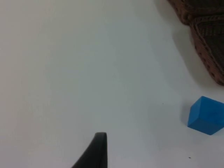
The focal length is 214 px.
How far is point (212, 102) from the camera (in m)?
0.407
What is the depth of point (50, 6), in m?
0.559
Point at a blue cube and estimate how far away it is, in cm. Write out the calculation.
Location: (206, 115)
Endpoints: (202, 132), (213, 99)
Size in the image = sqrt((213 - 202)**2 + (132 - 99)**2) = 35 px
Real size ~ 6.8 cm
Distance from the camera = focal length * real size / size in the image = 214 * 6.8 / 35 = 41.6 cm
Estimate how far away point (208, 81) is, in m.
0.492
